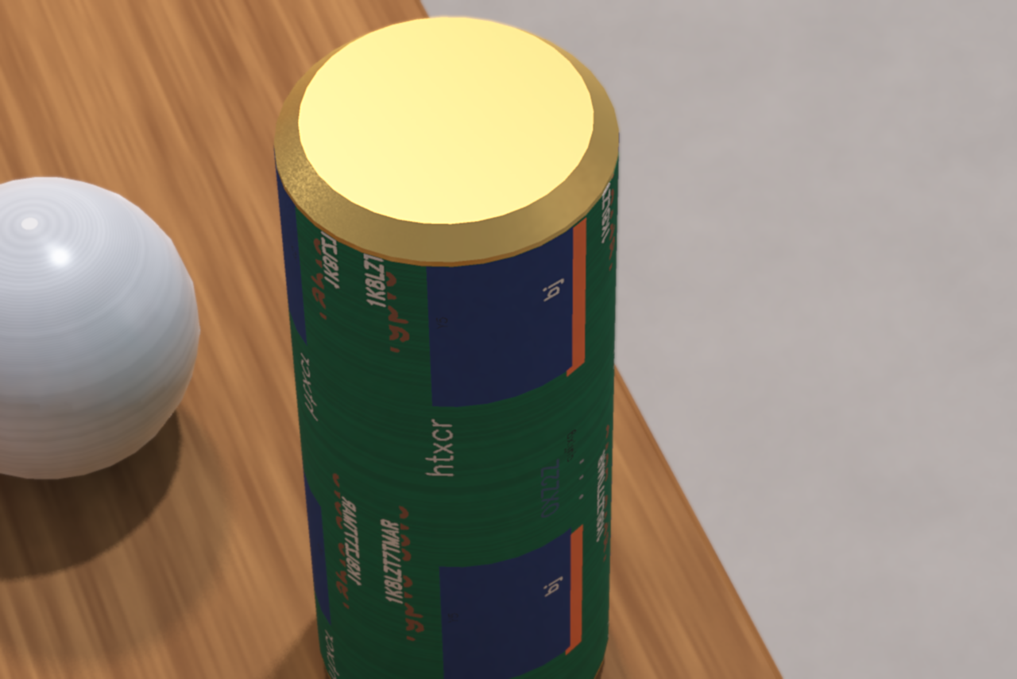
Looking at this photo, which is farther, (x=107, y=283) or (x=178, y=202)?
(x=178, y=202)

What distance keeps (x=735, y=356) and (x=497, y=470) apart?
93.1 centimetres

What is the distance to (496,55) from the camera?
1.630 ft

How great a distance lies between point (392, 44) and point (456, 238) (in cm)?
4.2

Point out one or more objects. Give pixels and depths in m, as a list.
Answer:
- ball (87, 328): 0.576 m

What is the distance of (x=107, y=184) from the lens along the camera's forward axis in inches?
26.26

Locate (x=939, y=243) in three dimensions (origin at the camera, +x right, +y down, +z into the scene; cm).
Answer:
(20.0, -4.4, 148.1)

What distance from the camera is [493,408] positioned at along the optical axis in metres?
0.499

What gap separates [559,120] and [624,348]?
955 millimetres

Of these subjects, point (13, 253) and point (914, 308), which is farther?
point (914, 308)

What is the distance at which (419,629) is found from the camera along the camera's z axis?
1.778ft

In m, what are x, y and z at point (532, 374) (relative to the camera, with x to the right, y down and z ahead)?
(0.004, 0.005, 0.497)

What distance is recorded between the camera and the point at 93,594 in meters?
0.596

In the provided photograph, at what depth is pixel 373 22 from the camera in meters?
0.699

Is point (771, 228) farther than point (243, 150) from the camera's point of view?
Yes

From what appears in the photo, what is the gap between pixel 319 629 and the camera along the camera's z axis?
573 mm

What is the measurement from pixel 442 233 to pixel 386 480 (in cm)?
5.8

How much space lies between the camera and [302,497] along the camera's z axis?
611 mm
